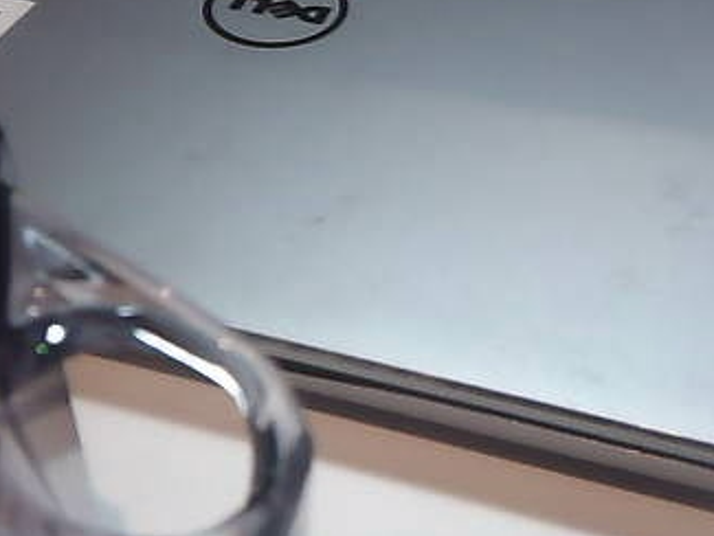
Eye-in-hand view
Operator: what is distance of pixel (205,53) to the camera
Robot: 260 millimeters.
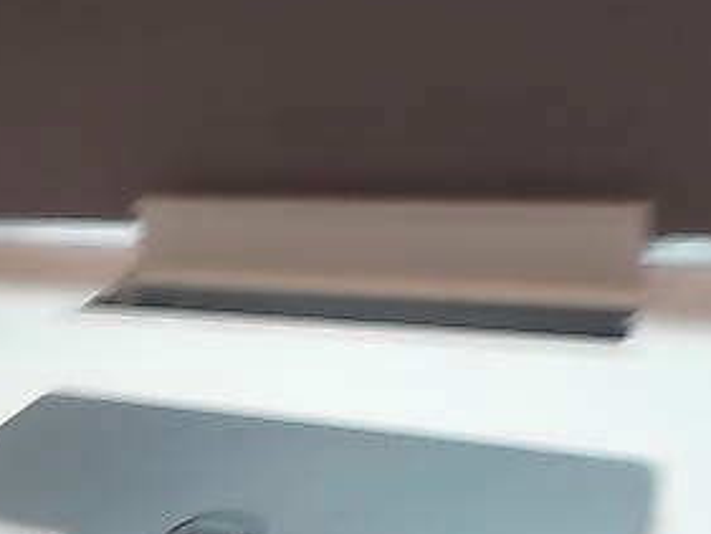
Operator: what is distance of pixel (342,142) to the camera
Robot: 821 millimeters.
